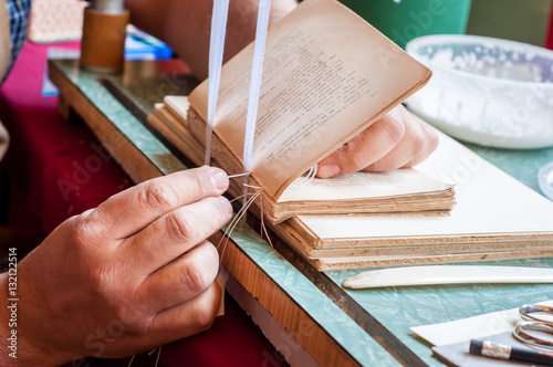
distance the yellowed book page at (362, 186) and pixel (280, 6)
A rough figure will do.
21 centimeters
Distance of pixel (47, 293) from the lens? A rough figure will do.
60 centimeters
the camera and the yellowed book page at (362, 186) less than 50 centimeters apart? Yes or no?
no
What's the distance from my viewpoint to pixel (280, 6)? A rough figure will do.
77 centimeters
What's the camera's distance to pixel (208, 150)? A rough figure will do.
67 centimeters
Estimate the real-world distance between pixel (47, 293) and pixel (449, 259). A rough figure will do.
25 centimeters
